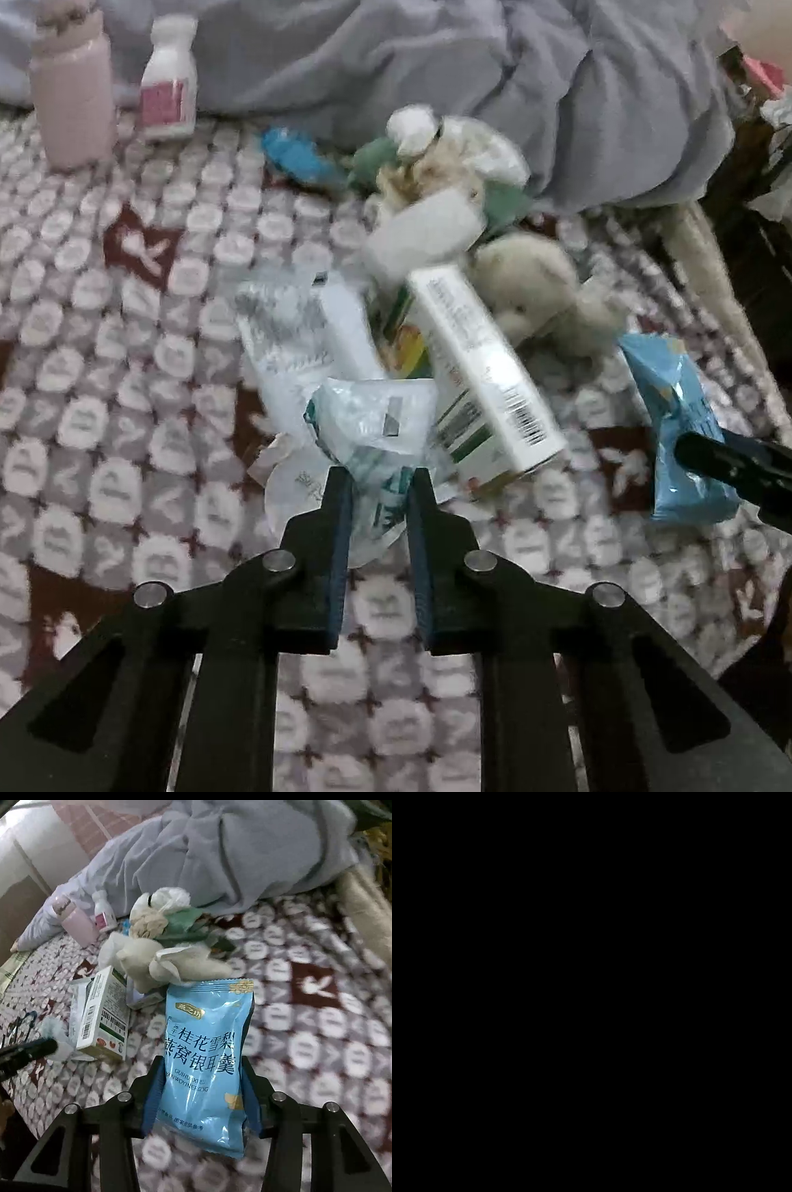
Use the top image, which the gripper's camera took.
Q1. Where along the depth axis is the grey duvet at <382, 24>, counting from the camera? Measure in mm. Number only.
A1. 205

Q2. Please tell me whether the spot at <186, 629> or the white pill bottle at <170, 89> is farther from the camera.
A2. white pill bottle at <170, 89>

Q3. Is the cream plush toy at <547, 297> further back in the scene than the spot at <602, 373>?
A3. no

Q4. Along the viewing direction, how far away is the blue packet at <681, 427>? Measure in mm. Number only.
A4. 188

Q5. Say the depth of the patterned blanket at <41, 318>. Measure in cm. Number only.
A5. 16.7

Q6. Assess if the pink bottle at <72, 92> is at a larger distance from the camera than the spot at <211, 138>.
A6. no

